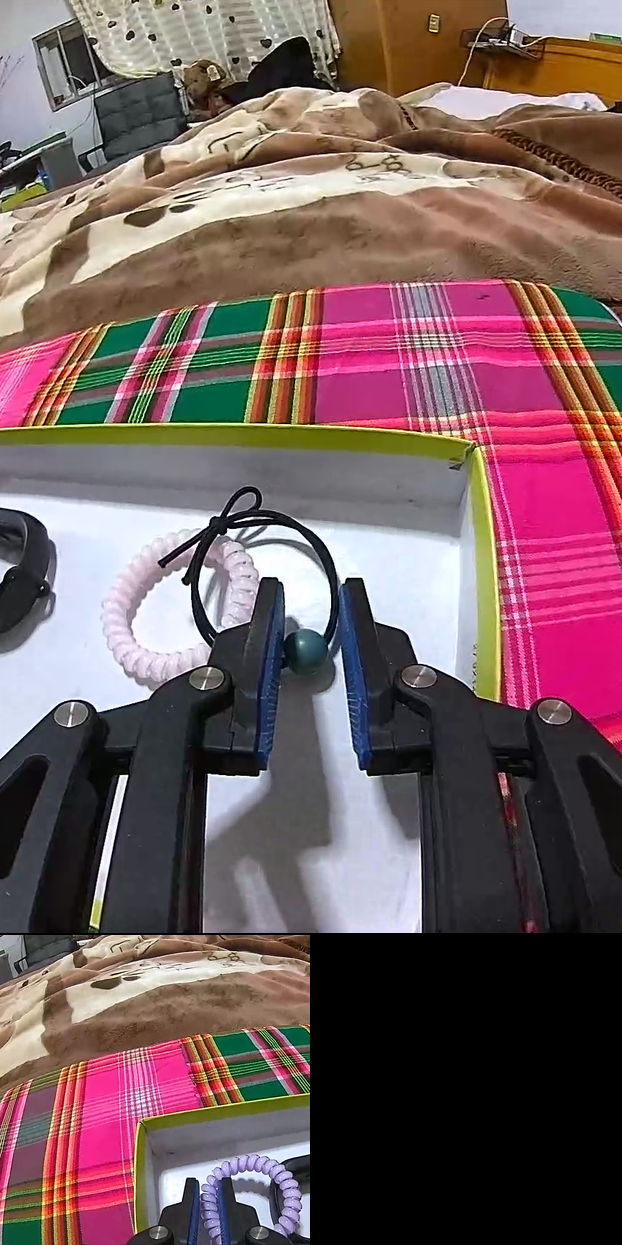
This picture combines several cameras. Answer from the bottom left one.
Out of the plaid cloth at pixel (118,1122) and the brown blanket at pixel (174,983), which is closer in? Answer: The plaid cloth
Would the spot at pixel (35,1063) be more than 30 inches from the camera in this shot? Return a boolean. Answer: False
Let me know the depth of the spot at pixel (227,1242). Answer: Approximately 2.6 inches
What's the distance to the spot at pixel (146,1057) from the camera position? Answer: Approximately 9.1 inches
